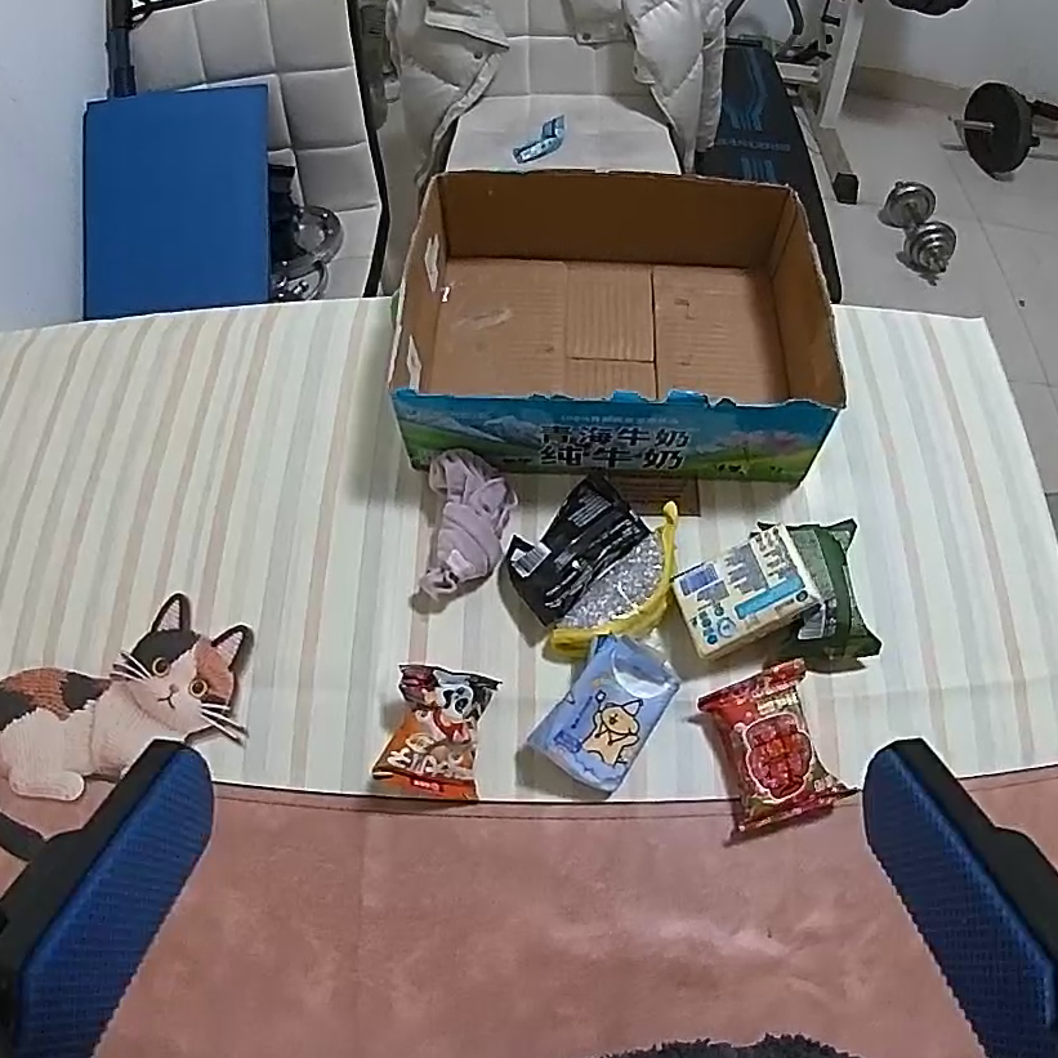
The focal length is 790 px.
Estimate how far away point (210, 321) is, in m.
0.733
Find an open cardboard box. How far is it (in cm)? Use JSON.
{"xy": [614, 320], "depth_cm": 70.6}
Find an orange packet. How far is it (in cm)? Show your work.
Location: (433, 718)
Endpoints: (421, 797), (445, 669)
Size in pixels = √((445 − 421)² + (797 − 669)²) = 130 px
True size ≈ 8.9 cm
Depth = focal length × true size ÷ size in pixels = 790 × 8.9 ÷ 130 = 54.1 cm
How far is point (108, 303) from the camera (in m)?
1.009
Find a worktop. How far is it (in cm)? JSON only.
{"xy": [41, 438], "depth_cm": 66.8}
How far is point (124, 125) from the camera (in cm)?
94.8
